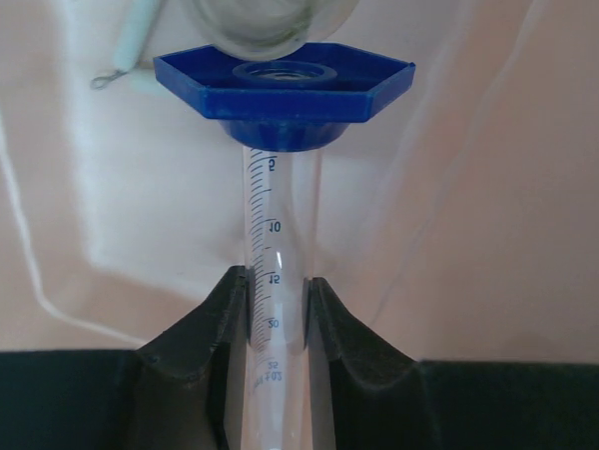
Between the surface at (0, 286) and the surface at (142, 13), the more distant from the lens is the surface at (0, 286).
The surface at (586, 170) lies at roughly 19.0 cm from the camera.
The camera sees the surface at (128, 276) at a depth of 28.6 cm.
